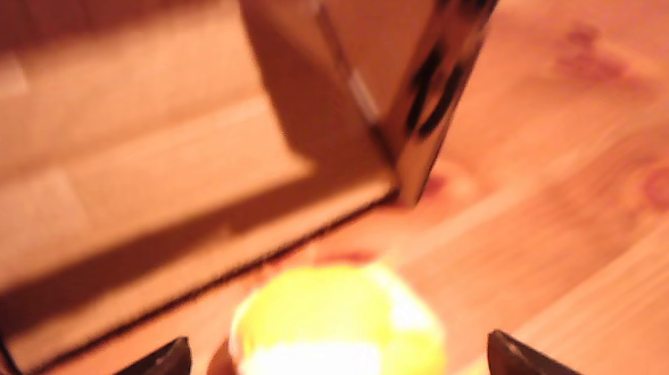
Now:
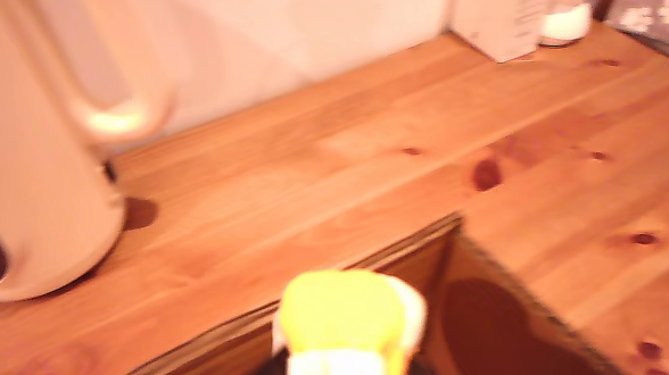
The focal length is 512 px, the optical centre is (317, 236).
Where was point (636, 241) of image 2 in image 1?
out of view
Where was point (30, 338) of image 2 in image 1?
out of view
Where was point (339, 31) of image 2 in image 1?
out of view
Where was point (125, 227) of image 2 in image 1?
out of view
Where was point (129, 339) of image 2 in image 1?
out of view
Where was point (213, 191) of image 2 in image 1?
out of view
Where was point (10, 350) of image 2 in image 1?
out of view
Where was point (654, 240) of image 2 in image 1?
out of view
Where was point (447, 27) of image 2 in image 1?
out of view
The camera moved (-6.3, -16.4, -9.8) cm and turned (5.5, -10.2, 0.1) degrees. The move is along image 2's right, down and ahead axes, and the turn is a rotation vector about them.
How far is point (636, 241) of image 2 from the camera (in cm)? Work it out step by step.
In image 1: out of view, so can't triangulate
Depth by eye ≈ 41.5 cm
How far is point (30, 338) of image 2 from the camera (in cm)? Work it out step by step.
In image 1: out of view, so can't triangulate
Depth by eye ≈ 38.2 cm
